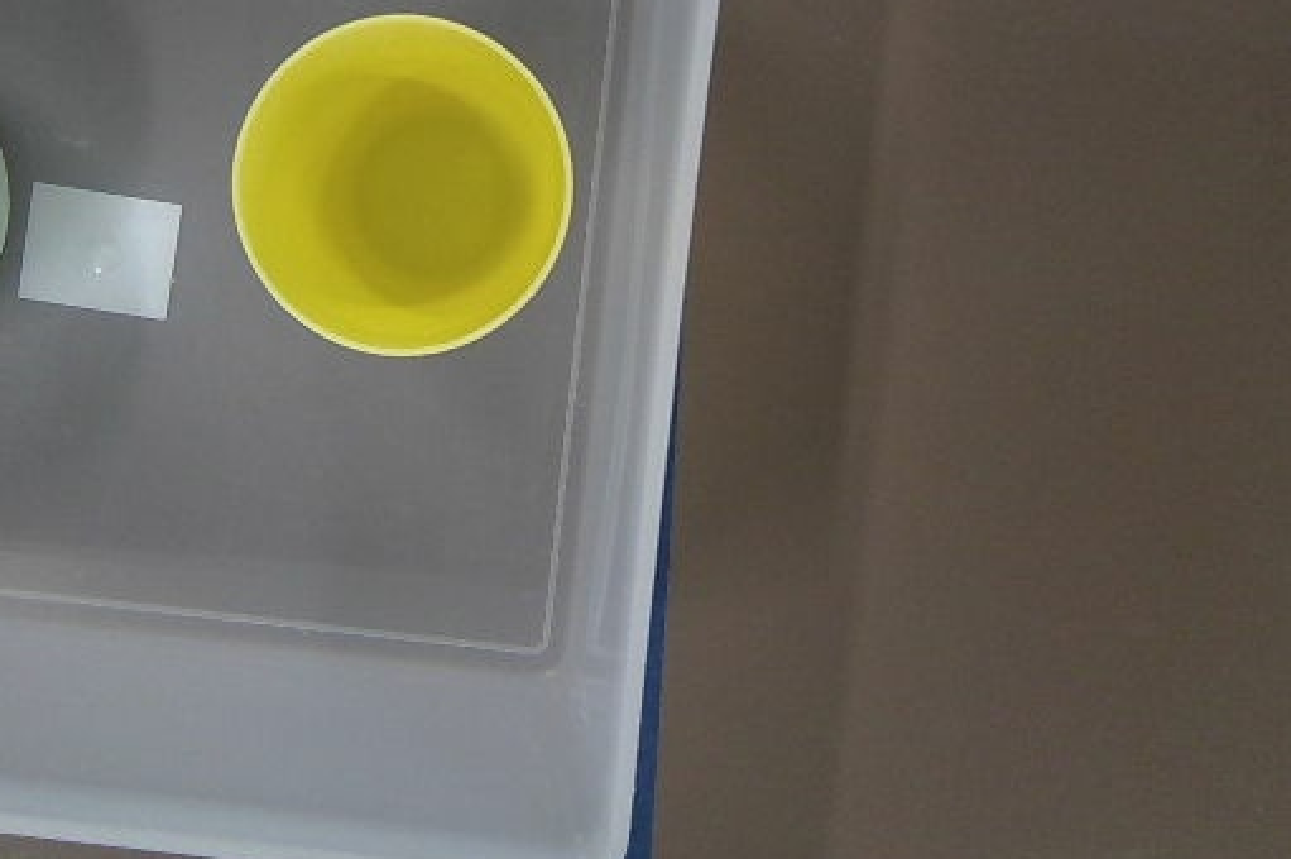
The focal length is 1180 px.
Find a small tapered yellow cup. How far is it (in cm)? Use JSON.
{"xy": [408, 183], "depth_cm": 34.2}
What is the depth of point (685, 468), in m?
0.346
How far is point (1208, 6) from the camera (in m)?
0.340
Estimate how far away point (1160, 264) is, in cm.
34.2
